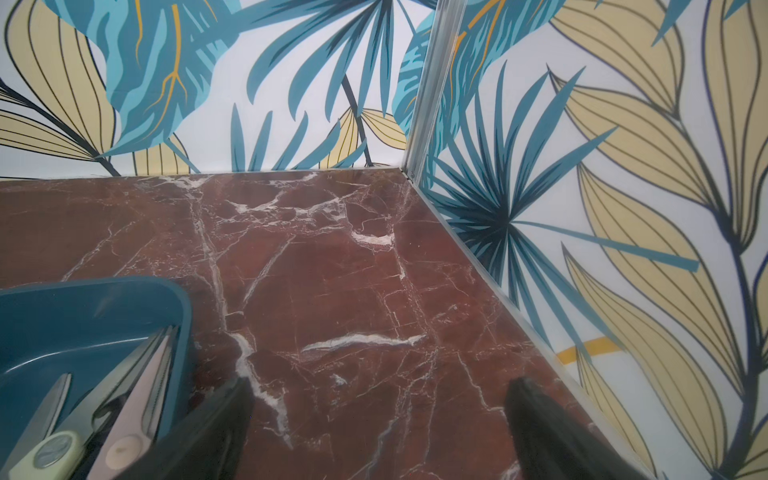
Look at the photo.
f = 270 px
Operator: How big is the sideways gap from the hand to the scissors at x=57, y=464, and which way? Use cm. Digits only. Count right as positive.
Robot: -18.9
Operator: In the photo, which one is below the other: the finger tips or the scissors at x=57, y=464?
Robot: the scissors at x=57, y=464
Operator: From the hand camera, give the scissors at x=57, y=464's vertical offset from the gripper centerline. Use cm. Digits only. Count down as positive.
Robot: 9.5
